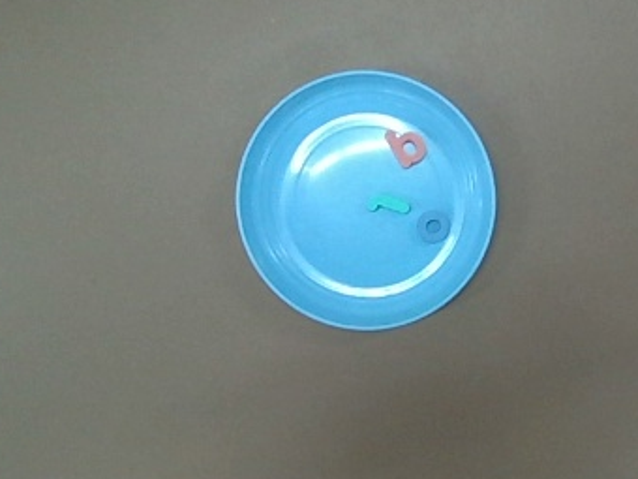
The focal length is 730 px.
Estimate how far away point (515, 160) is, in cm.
57.7
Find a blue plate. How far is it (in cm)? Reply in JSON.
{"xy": [366, 198], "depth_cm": 57.2}
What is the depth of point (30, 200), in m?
0.57
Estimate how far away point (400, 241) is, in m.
0.57
